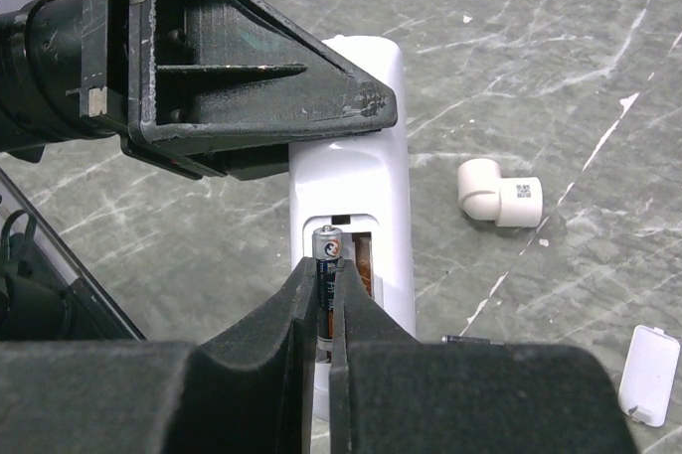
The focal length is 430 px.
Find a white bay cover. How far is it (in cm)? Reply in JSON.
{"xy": [650, 375], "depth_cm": 27.6}
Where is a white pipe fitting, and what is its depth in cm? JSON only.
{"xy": [501, 196], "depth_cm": 31.4}
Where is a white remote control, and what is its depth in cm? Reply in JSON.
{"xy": [362, 176], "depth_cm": 15.1}
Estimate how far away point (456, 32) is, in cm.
44.4
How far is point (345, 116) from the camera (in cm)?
14.3
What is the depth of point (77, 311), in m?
0.348
